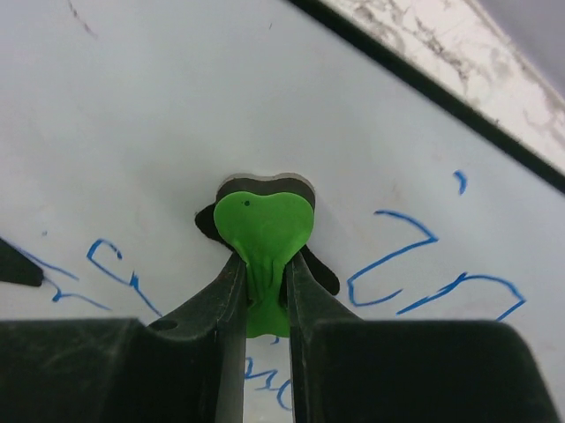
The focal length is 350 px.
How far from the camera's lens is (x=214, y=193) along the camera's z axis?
155mm

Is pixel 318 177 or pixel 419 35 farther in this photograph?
pixel 419 35

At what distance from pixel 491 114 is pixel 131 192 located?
1.380ft

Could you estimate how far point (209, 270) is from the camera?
0.179 meters

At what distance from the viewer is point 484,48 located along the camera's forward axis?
432 millimetres

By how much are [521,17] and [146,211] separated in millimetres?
500

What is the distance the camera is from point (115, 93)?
137 millimetres

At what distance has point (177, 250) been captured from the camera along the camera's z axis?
178 mm

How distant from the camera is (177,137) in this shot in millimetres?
148

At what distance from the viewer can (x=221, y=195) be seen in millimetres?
132

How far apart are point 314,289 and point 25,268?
161 millimetres

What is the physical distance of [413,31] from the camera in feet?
1.415

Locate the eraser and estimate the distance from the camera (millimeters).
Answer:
(261, 225), 130 millimeters

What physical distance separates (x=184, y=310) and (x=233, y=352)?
0.053ft

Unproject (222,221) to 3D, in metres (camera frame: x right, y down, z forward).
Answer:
(-0.023, 0.003, 0.129)

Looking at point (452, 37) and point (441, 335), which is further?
point (452, 37)

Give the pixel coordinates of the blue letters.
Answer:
(433, 239)

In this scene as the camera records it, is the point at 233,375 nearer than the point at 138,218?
Yes

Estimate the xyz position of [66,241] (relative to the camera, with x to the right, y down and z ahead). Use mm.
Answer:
(-115, 15, 182)
